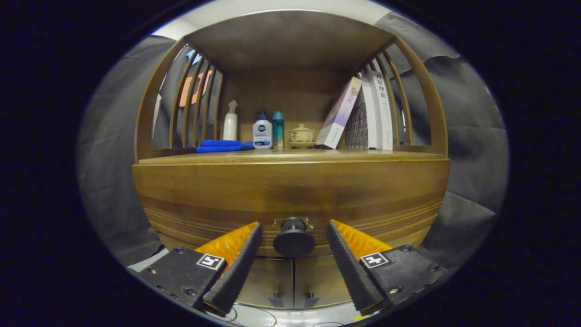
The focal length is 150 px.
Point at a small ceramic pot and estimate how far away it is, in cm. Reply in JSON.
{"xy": [301, 134], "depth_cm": 50.9}
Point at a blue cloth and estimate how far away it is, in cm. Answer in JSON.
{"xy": [212, 146], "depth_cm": 37.0}
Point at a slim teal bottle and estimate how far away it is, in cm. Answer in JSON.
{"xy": [277, 115], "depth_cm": 50.4}
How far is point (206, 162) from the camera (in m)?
0.15
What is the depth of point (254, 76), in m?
0.51
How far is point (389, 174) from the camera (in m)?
0.16
